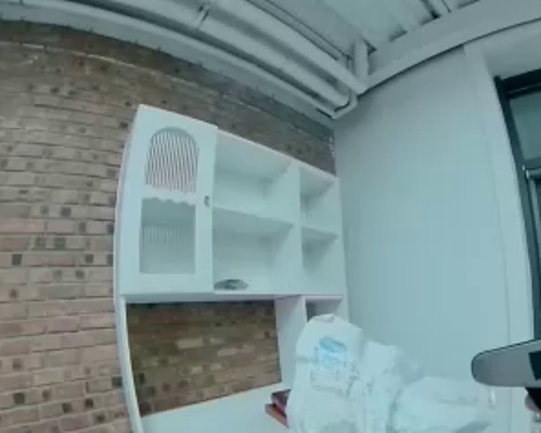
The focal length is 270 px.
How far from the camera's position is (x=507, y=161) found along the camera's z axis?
105.9cm

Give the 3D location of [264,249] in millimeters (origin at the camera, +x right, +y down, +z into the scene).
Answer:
(-35, 161, 1435)

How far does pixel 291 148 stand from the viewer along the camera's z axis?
1.857 metres

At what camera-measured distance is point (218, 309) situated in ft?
4.178

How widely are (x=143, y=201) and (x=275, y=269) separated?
65.9 cm

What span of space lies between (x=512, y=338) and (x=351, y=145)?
1574mm

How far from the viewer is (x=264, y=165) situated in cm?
142.6

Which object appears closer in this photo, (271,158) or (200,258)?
(200,258)

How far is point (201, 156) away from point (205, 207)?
0.648 ft

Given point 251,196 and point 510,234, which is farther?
point 251,196

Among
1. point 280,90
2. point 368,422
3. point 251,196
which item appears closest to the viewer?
point 368,422

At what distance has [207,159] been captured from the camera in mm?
1124

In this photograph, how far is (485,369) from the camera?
0.428ft

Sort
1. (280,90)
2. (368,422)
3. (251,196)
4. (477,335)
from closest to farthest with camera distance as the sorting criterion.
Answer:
(368,422) < (477,335) < (251,196) < (280,90)

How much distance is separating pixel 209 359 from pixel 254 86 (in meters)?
1.571

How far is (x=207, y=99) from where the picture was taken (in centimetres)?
162.0

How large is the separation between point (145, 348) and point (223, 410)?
41.2cm

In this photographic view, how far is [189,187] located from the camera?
3.469 feet

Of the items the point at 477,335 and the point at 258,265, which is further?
the point at 258,265

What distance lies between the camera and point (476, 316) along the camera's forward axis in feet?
3.169

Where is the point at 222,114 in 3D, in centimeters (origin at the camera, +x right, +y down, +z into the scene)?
(-27.4, -55.8, 164.6)

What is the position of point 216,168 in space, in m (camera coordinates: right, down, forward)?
(-0.255, -0.227, 1.437)

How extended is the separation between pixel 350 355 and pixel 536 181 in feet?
5.568
